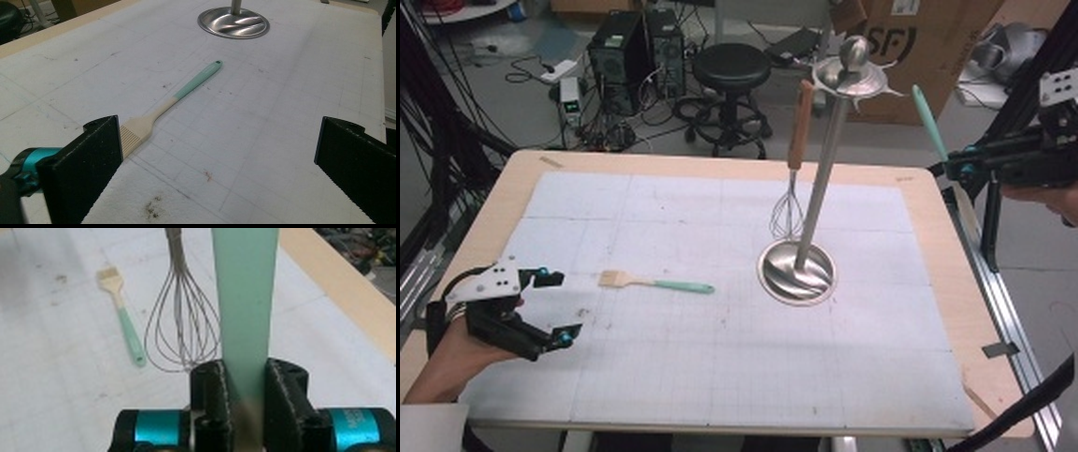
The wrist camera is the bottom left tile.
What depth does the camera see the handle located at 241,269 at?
Roughly 9.0 cm
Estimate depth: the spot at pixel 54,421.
Roughly 47.1 cm
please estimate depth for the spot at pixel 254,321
Roughly 9.9 cm
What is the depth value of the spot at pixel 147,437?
Roughly 8.4 cm
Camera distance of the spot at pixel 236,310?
Roughly 9.7 cm
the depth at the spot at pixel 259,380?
Roughly 11.4 cm
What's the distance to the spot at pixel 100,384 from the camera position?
Roughly 50.3 cm
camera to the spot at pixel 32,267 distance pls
Roughly 65.8 cm
